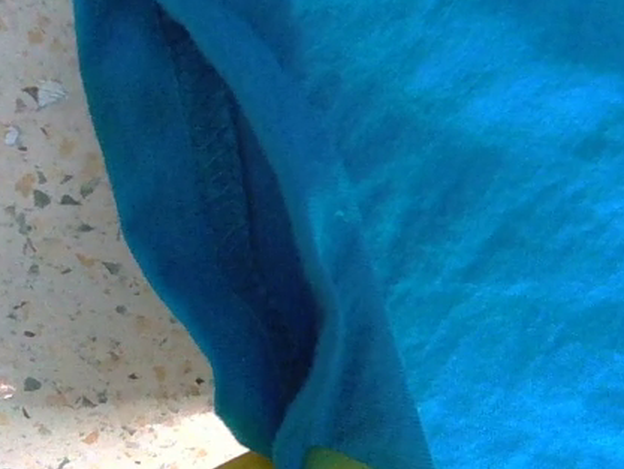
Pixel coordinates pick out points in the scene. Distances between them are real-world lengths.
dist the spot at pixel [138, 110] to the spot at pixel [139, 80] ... 0.5 centimetres.
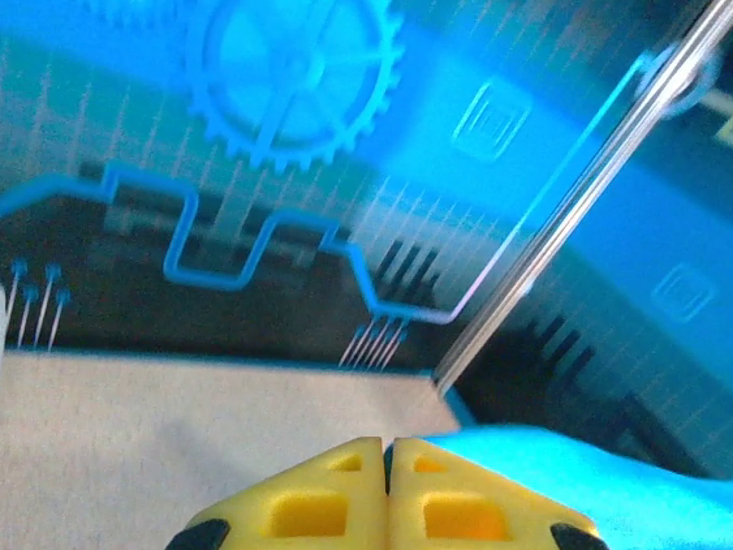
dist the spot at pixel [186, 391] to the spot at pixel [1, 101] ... 44.6 centimetres.
